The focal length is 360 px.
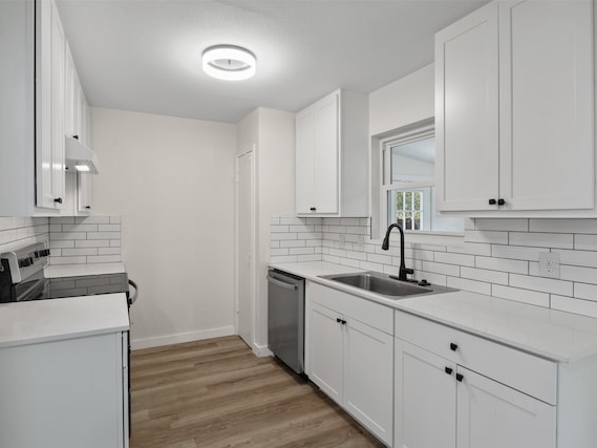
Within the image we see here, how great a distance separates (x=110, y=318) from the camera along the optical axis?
1632 mm

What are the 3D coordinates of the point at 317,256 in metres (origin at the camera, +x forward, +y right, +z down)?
(3.67, 0.19, 0.33)

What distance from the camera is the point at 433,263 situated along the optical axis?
248 cm

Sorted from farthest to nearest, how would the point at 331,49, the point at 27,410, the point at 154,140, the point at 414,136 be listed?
the point at 154,140, the point at 414,136, the point at 331,49, the point at 27,410

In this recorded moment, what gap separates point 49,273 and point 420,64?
125 inches

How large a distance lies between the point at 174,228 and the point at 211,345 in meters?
1.27

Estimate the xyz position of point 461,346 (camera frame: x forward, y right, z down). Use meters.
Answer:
(1.57, 0.69, 0.53)

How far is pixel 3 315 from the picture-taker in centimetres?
167

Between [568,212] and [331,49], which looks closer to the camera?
[568,212]

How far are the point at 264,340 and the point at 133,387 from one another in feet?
3.92

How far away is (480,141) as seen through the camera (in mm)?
1808

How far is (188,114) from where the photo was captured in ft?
11.9

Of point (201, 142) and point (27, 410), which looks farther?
point (201, 142)

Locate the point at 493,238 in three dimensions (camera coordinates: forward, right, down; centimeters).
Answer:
(209, 111, 8)

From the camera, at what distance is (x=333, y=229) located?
11.7 ft

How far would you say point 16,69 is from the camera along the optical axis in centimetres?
130

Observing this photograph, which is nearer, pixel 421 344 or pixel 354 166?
pixel 421 344

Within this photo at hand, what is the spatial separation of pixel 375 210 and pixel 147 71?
6.74ft

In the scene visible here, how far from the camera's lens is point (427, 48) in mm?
2255

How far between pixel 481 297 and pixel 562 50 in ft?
4.11

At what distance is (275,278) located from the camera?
3225 mm

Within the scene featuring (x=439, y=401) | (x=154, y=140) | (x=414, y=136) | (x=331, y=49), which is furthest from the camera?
(x=154, y=140)

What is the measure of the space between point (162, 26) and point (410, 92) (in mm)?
1703
